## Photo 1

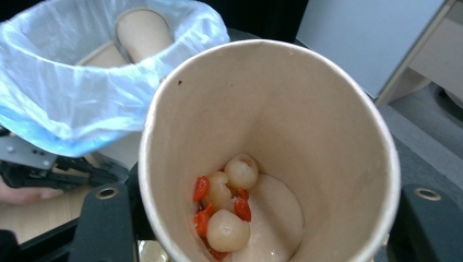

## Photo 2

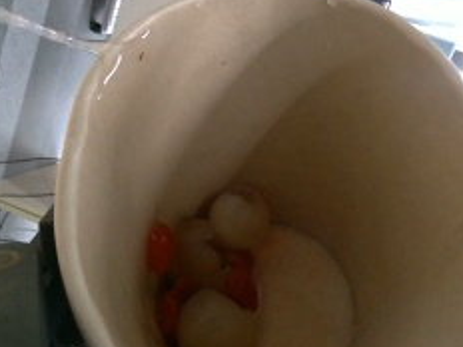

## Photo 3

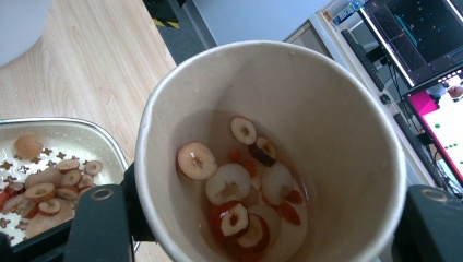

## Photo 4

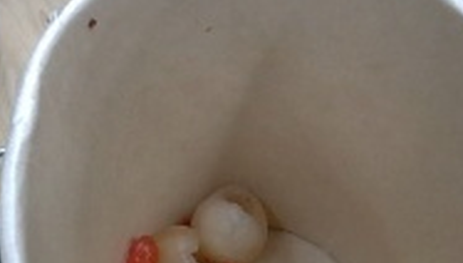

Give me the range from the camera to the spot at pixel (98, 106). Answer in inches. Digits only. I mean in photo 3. 14.6
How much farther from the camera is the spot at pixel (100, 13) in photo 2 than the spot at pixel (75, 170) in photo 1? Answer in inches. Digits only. 60.6
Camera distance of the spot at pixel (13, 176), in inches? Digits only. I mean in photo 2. 68.5
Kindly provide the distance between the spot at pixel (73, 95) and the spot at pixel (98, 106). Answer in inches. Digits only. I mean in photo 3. 1.4
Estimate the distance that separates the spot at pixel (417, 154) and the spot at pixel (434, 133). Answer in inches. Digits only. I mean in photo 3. 10.3
